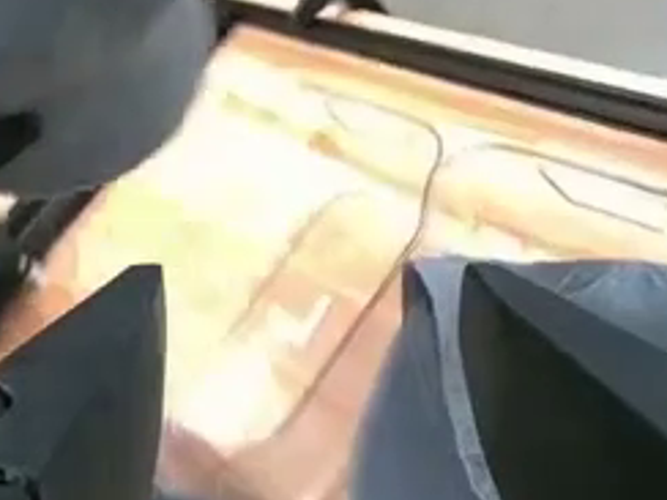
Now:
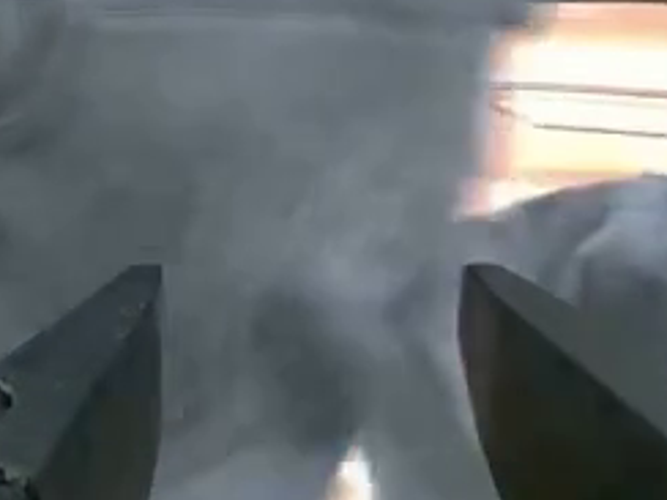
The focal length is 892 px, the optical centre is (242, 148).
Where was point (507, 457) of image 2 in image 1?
on the gripper
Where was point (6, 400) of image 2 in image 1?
on the gripper
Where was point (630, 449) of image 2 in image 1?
on the gripper
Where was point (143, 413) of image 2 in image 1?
on the gripper
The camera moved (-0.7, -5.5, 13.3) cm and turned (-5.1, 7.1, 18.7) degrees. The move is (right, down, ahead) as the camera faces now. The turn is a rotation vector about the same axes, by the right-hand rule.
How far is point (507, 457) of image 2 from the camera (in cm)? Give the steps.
Same point in image 1: it moves with the camera, so can't triangulate
Depth ≈ 9.2 cm
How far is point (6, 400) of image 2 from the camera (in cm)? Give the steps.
Same point in image 1: it moves with the camera, so can't triangulate
Depth ≈ 7.0 cm
